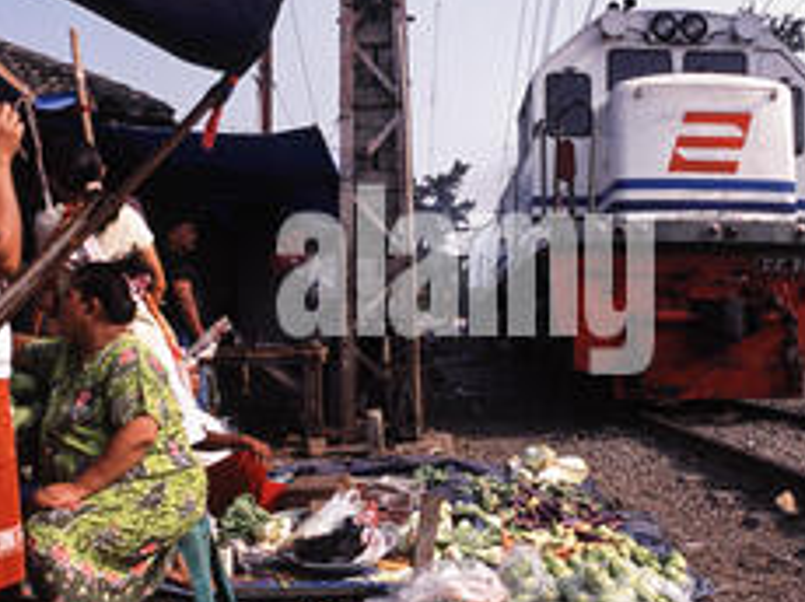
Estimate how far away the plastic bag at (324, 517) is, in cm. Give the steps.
Opposite edges: (295, 539), (360, 493)
Actual size ≈ 37.6 cm
Size in pixels = √((360 - 295)² + (539 - 493)²) = 80 px
Focal length ≈ 810 px
Depth = focal length × actual size / size in pixels = 810 × 37.6 / 80 = 380.7 cm
